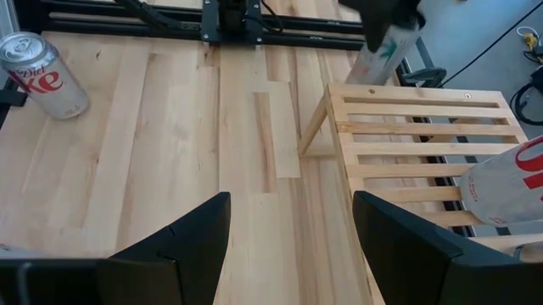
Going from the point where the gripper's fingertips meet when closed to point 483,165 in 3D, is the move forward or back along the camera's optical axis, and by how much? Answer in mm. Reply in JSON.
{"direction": "forward", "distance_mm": 162}

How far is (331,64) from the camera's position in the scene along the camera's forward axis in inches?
23.30

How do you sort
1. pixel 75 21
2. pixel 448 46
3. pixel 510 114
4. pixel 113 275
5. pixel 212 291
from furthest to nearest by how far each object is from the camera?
1. pixel 448 46
2. pixel 75 21
3. pixel 510 114
4. pixel 212 291
5. pixel 113 275

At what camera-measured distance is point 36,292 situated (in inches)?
1.42

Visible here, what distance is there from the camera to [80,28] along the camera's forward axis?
52.5 centimetres

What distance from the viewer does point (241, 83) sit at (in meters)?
0.53

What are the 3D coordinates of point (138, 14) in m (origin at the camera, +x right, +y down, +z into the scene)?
(-0.243, -0.260, 0.508)

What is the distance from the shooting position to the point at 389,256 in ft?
0.27

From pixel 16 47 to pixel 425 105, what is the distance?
20.97 inches

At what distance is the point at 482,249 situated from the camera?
62mm

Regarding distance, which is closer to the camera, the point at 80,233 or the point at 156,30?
the point at 80,233

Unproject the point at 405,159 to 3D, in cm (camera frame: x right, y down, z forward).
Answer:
(15.7, 0.6, 31.6)

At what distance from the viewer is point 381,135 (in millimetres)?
330

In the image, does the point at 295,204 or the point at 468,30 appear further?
the point at 468,30

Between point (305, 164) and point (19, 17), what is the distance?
0.55 m

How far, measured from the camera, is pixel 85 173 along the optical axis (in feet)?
1.35

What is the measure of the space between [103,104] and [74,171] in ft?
0.41

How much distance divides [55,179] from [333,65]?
0.54 m

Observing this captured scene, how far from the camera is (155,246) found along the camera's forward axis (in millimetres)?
63

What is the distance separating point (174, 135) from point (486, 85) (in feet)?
7.58

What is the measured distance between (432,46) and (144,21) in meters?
2.21

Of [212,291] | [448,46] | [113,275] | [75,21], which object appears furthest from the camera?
[448,46]

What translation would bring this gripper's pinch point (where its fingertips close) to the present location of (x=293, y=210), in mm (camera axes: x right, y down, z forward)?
(26, 70, 323)

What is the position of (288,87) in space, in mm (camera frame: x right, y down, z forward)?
(38, -132, 544)

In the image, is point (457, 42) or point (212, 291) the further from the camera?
point (457, 42)

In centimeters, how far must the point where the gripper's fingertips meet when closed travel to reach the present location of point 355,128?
22.5

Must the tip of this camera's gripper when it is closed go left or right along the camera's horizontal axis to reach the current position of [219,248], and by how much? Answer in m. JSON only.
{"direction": "left", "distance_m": 0.027}
